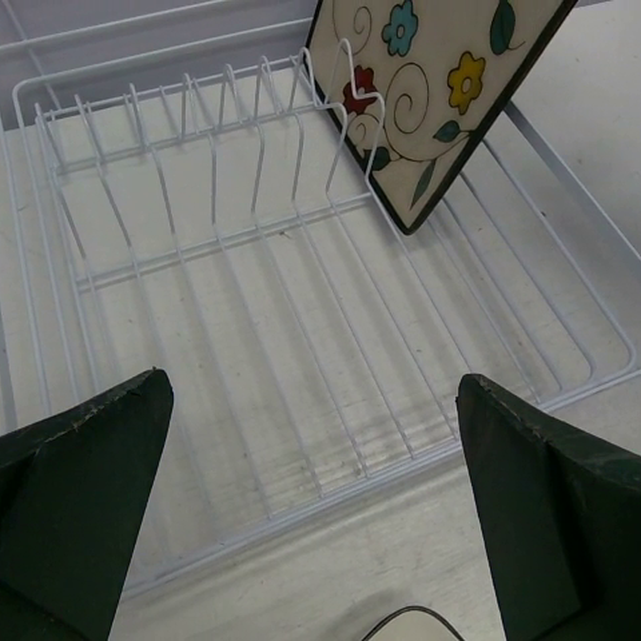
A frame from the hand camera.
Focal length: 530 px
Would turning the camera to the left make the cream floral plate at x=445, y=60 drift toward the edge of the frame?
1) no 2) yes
2
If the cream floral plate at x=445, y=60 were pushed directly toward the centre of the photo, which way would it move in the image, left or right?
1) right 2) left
2
